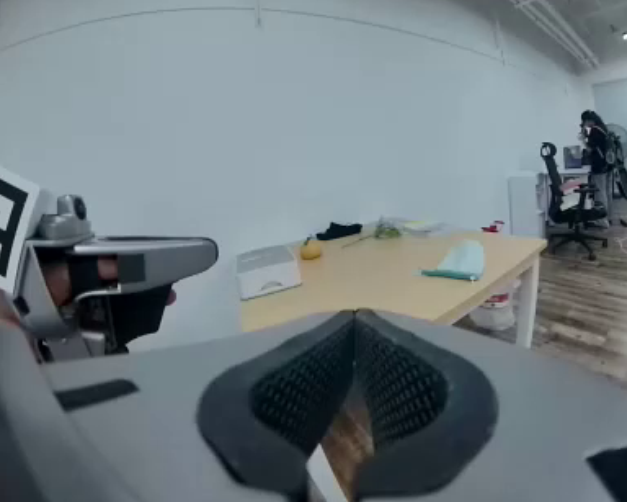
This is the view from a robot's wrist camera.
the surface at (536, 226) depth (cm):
190
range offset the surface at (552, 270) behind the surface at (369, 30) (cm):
40
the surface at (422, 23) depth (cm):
133
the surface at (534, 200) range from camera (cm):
183
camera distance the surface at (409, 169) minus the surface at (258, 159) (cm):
32
